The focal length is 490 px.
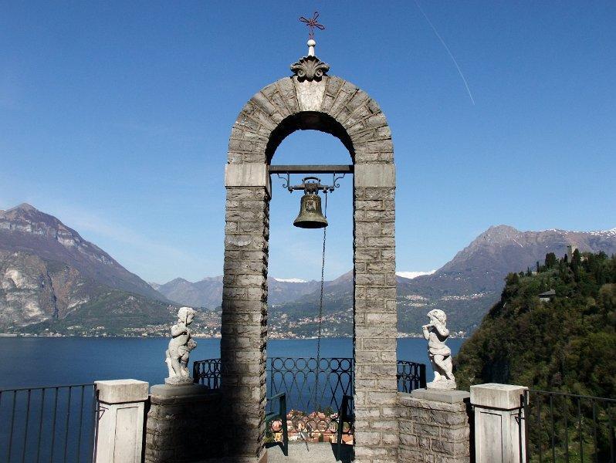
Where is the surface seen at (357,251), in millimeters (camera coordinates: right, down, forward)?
(700, 281, 7066)

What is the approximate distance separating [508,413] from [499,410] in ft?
0.31

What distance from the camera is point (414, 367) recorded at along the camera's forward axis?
25.8 feet

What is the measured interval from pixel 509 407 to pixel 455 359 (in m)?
72.2

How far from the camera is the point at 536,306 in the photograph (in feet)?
213

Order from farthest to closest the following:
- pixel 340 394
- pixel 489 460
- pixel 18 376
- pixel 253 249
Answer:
pixel 18 376, pixel 340 394, pixel 253 249, pixel 489 460

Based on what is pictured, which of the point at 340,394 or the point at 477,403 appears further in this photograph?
the point at 340,394

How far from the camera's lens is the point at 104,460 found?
6.27 metres

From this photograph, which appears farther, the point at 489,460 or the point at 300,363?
the point at 300,363

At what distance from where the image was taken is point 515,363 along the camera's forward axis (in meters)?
59.3

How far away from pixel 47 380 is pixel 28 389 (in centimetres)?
6786

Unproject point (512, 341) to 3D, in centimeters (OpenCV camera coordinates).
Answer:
(2667, 1437, 6462)

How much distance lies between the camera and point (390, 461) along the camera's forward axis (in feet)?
21.9

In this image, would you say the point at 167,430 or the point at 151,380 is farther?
the point at 151,380

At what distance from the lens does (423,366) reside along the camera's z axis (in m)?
7.80

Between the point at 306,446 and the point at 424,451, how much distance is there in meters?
2.51

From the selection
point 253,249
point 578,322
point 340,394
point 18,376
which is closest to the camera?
point 253,249

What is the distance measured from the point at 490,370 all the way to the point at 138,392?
70538 millimetres

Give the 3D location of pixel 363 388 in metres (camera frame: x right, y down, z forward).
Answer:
(0.77, 2.15, 6.77)

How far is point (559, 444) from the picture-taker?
43500 millimetres

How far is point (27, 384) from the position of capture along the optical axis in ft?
195

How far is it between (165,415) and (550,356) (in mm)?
59263

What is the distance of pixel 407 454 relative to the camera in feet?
21.6
